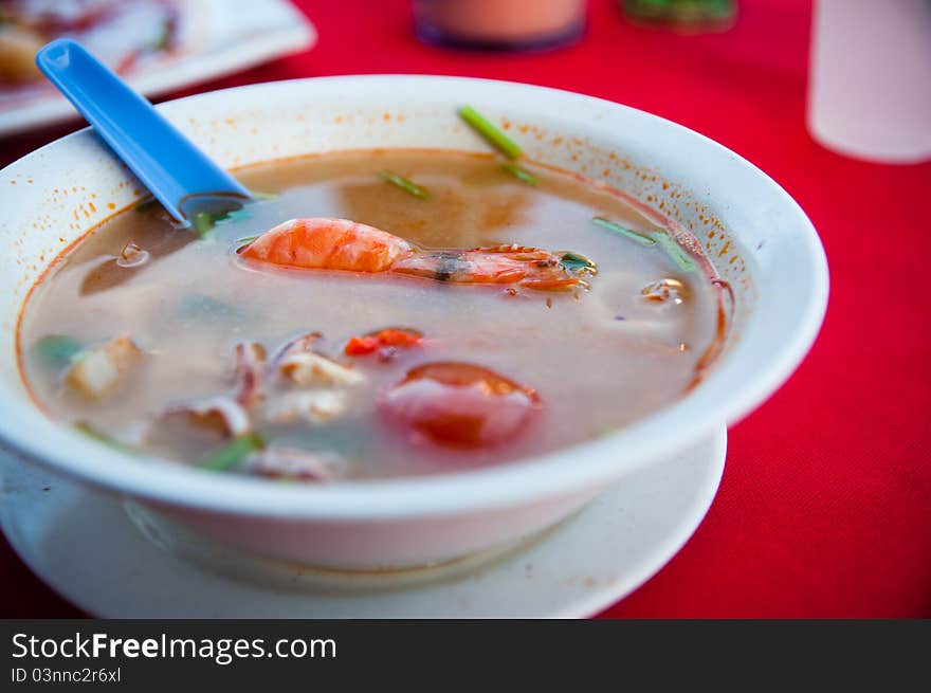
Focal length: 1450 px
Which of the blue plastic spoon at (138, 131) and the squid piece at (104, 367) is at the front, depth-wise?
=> squid piece
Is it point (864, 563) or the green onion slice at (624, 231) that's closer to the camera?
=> point (864, 563)
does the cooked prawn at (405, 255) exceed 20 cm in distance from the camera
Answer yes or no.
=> yes
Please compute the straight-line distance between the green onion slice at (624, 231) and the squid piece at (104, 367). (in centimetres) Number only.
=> 13.4
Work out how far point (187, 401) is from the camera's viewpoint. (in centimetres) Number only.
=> 30.7
